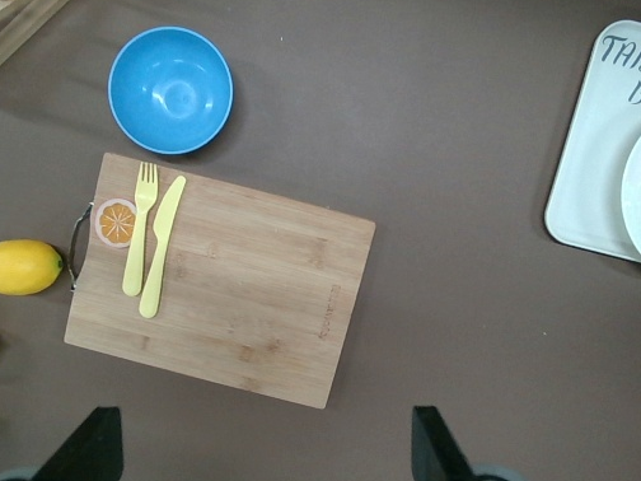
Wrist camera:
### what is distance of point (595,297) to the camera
61.4 centimetres

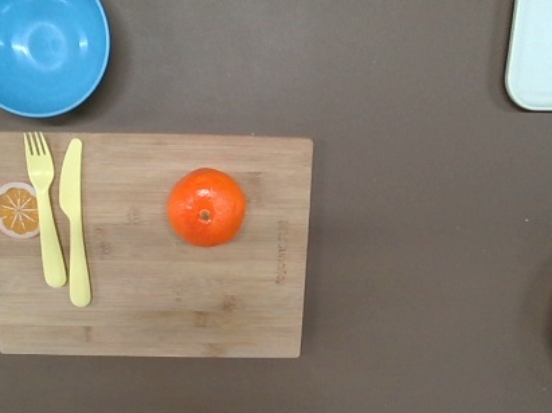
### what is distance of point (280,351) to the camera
56.7 centimetres

